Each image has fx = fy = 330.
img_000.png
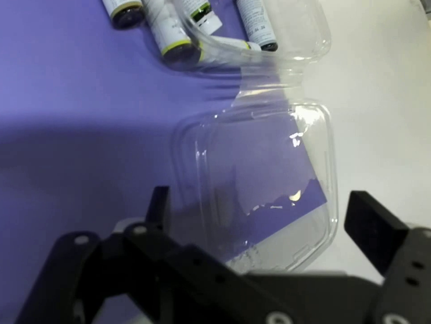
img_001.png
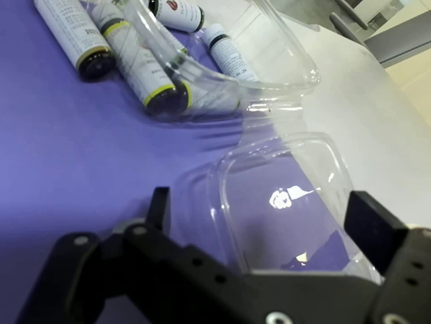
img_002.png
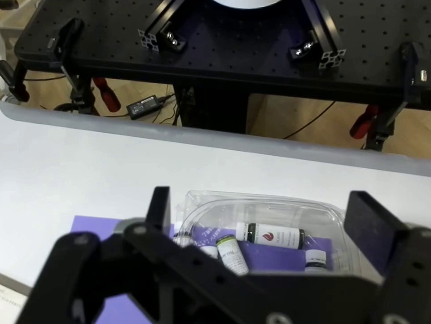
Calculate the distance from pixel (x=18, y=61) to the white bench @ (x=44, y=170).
The 3D distance between pixel (x=18, y=61) and the white bench @ (x=44, y=170) comes to 183mm.

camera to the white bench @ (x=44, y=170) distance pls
The z-distance from the camera to the white bench @ (x=44, y=170) is 468mm.

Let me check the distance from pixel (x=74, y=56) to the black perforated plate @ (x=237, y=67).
The estimated distance from the black perforated plate @ (x=237, y=67) to pixel (x=74, y=56) is 250mm.

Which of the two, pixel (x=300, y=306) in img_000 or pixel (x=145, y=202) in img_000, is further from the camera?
When pixel (x=300, y=306) in img_000 and pixel (x=145, y=202) in img_000 are compared by camera distance, the farther is pixel (x=145, y=202) in img_000.

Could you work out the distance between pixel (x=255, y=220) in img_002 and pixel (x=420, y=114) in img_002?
A straight line from pixel (x=255, y=220) in img_002 to pixel (x=420, y=114) in img_002 would be 1225mm long.

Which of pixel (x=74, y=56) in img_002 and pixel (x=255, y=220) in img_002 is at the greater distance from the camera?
Depth comparison of pixel (x=74, y=56) in img_002 and pixel (x=255, y=220) in img_002: the farther is pixel (x=74, y=56) in img_002.

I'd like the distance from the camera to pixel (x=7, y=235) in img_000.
Seen from the camera, pixel (x=7, y=235) in img_000 lies at a depth of 155mm.

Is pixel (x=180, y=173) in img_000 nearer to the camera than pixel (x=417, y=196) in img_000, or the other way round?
Of pixel (x=417, y=196) in img_000 and pixel (x=180, y=173) in img_000, the shallower in depth is pixel (x=180, y=173) in img_000.

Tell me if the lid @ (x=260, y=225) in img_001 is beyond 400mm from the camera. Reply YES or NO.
NO.

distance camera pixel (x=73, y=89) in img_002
The estimated depth of pixel (x=73, y=89) in img_002 from the camera is 532mm.

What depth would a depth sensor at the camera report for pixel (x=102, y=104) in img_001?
The distance from the camera to pixel (x=102, y=104) in img_001 comes out to 194mm.

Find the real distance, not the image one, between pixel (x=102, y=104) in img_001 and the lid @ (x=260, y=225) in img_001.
A string stretched from pixel (x=102, y=104) in img_001 to the lid @ (x=260, y=225) in img_001 would measure 129mm.

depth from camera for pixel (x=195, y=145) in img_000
Pixel (x=195, y=145) in img_000 sits 249mm from the camera.

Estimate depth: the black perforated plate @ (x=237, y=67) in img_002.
The camera sees the black perforated plate @ (x=237, y=67) in img_002 at a depth of 472mm.

